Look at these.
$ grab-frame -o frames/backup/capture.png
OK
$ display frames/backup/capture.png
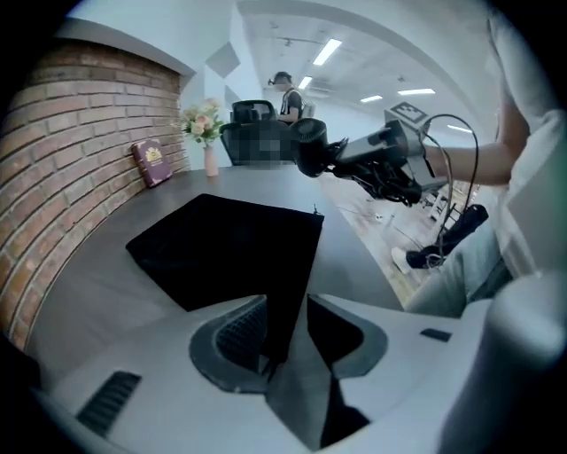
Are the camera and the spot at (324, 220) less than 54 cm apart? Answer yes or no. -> Yes.
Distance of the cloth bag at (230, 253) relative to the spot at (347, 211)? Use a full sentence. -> Between the spot at (347, 211) and the cloth bag at (230, 253), the distance is 217.3 cm.
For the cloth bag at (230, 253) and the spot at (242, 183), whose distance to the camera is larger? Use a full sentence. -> Of the cloth bag at (230, 253) and the spot at (242, 183), the one farther from the camera is the spot at (242, 183).
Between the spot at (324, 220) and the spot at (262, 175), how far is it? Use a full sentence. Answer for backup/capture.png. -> The distance separating the spot at (262, 175) and the spot at (324, 220) is roughly 37.3 cm.
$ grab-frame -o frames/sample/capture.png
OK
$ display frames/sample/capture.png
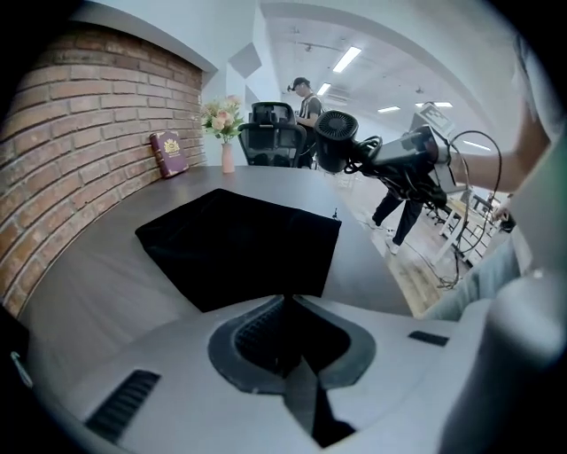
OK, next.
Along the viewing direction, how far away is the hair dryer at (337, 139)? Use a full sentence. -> The estimated depth of the hair dryer at (337, 139) from the camera is 18.1 cm.
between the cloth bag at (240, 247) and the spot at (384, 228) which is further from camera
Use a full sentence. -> In this photo, of the cloth bag at (240, 247) and the spot at (384, 228), the more distant one is the spot at (384, 228).
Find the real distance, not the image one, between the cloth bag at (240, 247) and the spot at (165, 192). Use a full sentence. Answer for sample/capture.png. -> A straight line from the cloth bag at (240, 247) to the spot at (165, 192) would be 41.1 cm long.
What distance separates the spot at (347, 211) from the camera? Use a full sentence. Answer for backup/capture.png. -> In camera coordinates, the spot at (347, 211) has a depth of 204.8 cm.
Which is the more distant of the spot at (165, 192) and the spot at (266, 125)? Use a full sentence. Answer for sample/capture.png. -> Depth comparison of the spot at (165, 192) and the spot at (266, 125): the farther is the spot at (266, 125).
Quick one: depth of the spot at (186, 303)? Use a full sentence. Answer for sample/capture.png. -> The distance from the camera to the spot at (186, 303) comes out to 11.7 cm.
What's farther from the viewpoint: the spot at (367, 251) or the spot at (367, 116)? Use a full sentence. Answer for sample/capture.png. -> Between the spot at (367, 251) and the spot at (367, 116), the object deeper in the scene is the spot at (367, 116).
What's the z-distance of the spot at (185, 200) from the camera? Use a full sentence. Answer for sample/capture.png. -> From where the picture was taken, the spot at (185, 200) is about 31.1 cm away.
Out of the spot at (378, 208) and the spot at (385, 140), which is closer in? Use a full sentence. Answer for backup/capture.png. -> Depth-wise, of the spot at (378, 208) and the spot at (385, 140), the nearer is the spot at (385, 140).
